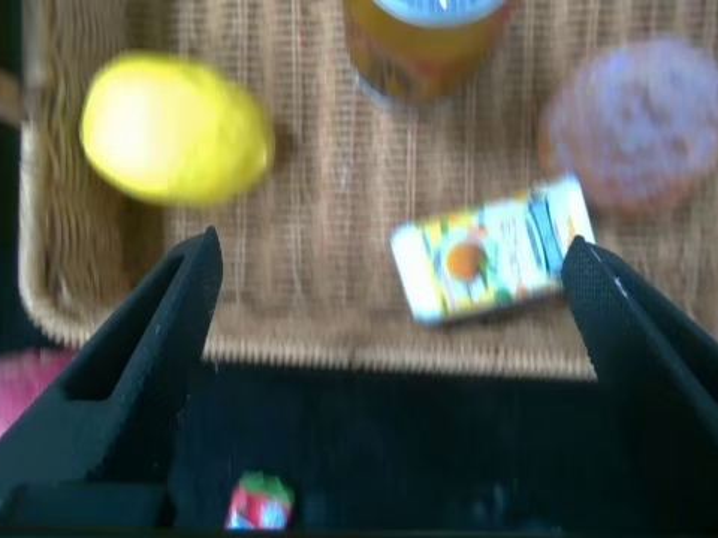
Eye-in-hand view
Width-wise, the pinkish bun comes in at 6.4 cm.
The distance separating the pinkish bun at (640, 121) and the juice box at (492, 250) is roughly 7.2 cm.
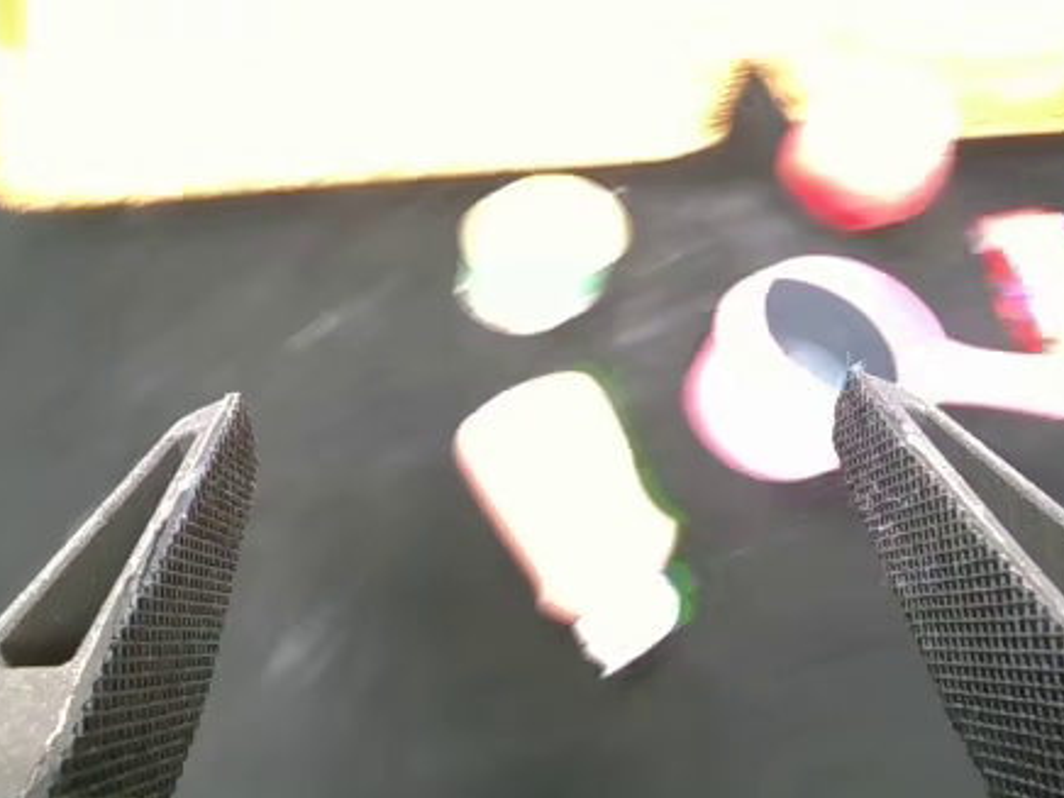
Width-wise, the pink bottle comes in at 6.0 cm.
